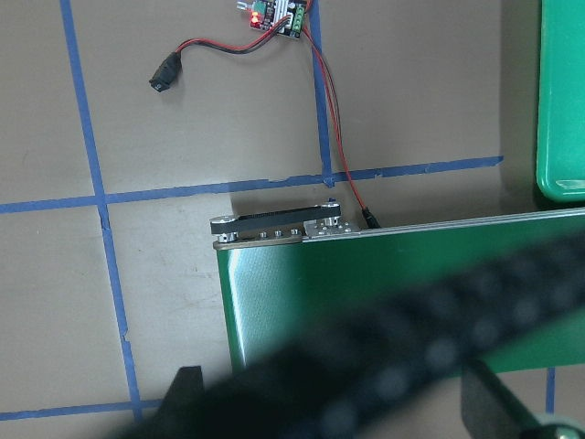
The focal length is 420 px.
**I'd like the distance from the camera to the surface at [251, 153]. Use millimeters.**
438

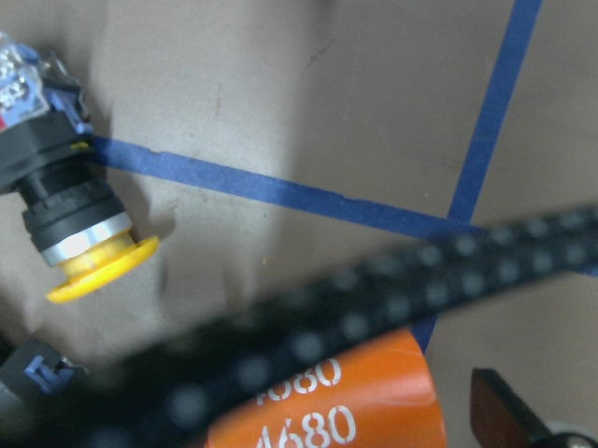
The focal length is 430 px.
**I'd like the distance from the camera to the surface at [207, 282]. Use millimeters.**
171

